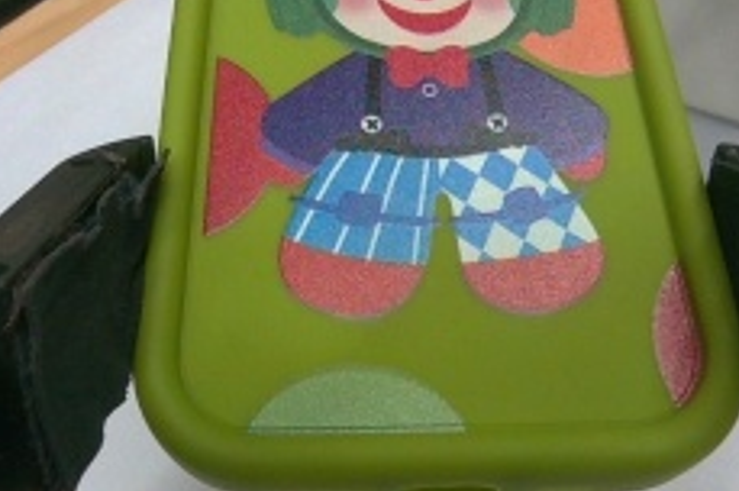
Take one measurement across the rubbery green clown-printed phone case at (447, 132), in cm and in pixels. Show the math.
Actual span ≈ 6.8 cm
Endpoints: (162, 132), (685, 132)
Apparent span = 685 - 162 = 523 px
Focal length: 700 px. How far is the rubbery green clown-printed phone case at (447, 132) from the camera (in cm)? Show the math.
Distance from the camera = focal length * actual span / apparent span = 700 * 6.8 / 523 = 9.1 cm
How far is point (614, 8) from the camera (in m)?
0.102
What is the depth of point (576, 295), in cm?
8.5
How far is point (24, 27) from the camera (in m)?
0.476
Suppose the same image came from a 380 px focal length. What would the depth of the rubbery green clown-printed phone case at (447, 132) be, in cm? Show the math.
Distance from the camera = focal length * actual span / apparent span = 380 * 6.8 / 523 = 4.9 cm
